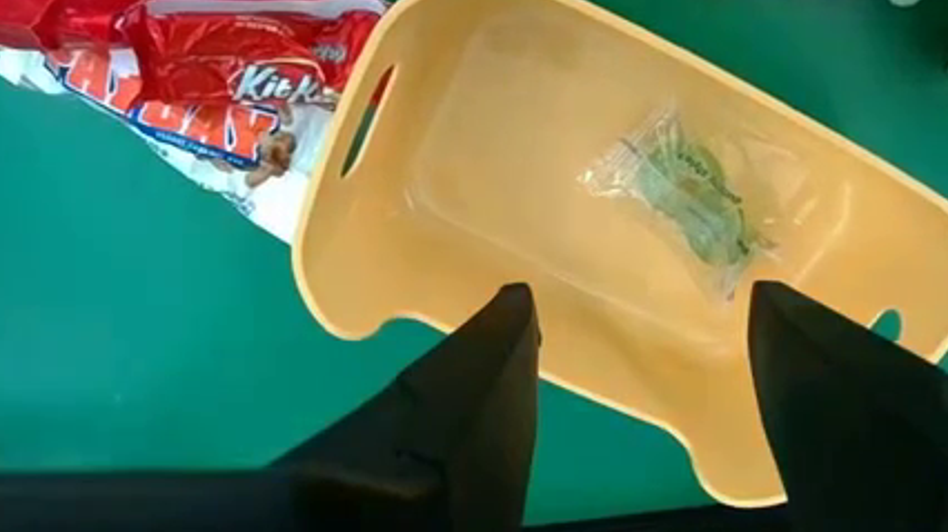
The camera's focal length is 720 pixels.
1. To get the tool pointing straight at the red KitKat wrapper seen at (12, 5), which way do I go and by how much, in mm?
Left: 147 mm / up: 40 mm
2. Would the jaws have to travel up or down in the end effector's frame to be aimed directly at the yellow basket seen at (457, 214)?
Down
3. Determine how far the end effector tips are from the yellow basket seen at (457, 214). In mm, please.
~131 mm
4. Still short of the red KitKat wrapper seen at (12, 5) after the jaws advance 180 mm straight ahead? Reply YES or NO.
NO
